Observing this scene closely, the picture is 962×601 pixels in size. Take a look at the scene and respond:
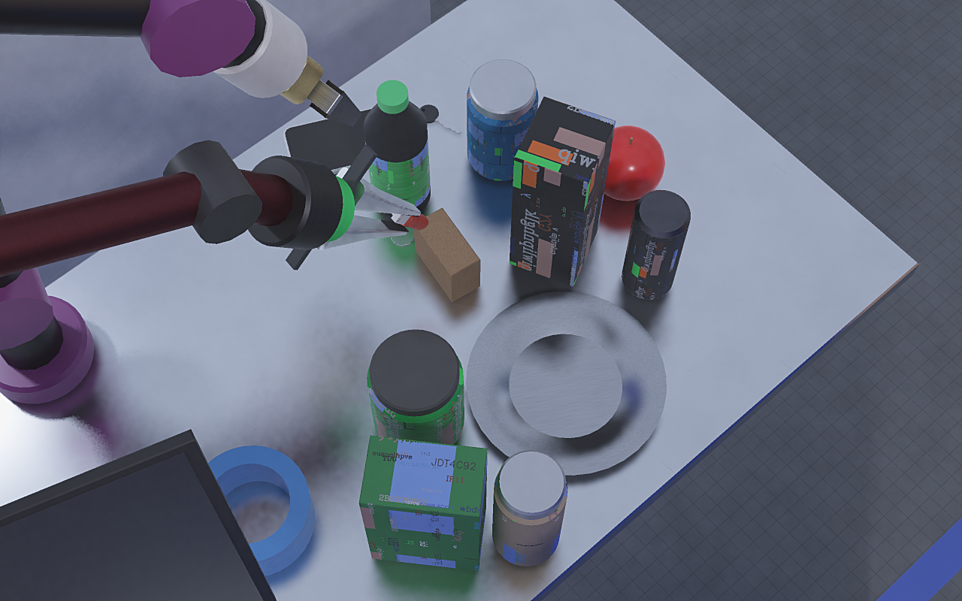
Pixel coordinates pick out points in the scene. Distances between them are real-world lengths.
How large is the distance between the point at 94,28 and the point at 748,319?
71.8 centimetres

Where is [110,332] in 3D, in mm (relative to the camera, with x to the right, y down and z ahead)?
(-372, 32, 1362)

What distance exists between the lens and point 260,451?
125.4 centimetres

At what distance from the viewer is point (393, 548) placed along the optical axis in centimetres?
121.8

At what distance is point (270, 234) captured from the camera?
3.617 feet

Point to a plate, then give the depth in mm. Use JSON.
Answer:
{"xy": [567, 381], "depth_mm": 1335}

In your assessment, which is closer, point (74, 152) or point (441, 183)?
point (441, 183)

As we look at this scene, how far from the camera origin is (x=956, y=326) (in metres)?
2.367

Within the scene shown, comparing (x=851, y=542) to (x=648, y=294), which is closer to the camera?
(x=648, y=294)

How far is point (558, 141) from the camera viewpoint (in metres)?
1.230

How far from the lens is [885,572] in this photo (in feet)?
7.108

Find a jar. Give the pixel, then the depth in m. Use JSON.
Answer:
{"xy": [416, 388], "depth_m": 1.204}

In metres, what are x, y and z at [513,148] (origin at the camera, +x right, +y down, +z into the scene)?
(0.033, -0.156, 1.386)

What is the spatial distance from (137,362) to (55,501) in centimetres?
57.6

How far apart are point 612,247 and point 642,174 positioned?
3.29 inches

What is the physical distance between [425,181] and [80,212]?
1.617ft

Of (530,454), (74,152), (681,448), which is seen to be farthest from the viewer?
(74,152)

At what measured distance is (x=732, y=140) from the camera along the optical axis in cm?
147.0

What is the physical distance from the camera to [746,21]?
2669 mm
